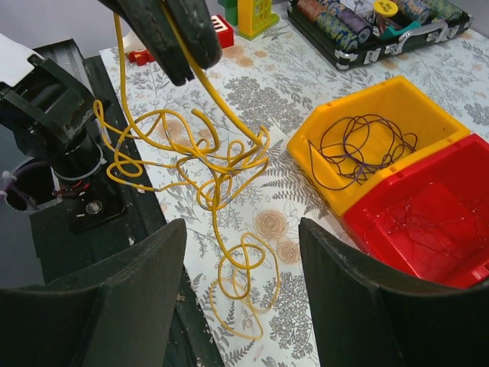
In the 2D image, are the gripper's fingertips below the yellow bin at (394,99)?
yes
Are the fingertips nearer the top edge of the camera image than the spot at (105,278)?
yes
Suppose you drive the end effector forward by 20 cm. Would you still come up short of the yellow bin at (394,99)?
yes
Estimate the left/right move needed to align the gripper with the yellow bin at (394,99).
20.7 cm to the right
